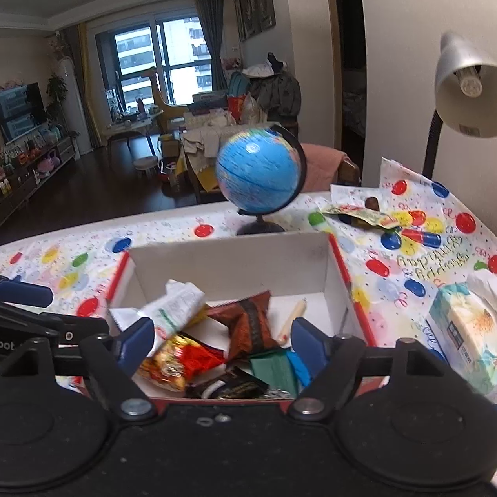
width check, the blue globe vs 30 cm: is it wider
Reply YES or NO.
NO
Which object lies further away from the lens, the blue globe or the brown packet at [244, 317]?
the blue globe
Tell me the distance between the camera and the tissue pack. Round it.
24 cm
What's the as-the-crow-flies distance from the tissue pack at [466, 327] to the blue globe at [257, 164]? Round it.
36 cm
